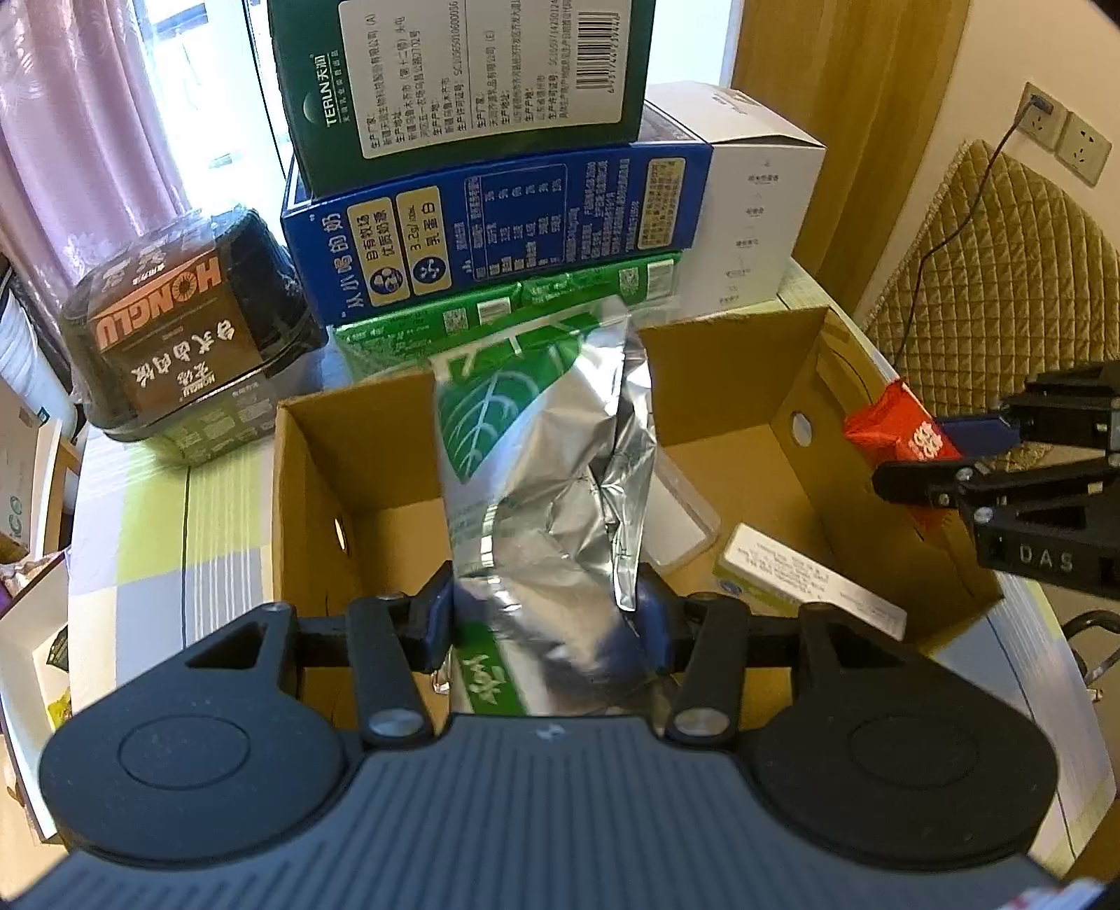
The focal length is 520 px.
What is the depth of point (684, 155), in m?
0.301
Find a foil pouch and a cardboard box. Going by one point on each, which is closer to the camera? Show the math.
Foil pouch: at (542, 415), depth: about 13.8 cm
Cardboard box: at (359, 523), depth: about 33.8 cm
Depths: 13.8 < 33.8
Closer to the camera: foil pouch
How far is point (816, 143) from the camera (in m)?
0.341
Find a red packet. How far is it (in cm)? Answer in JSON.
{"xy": [892, 428], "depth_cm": 18.4}
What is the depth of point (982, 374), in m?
0.636
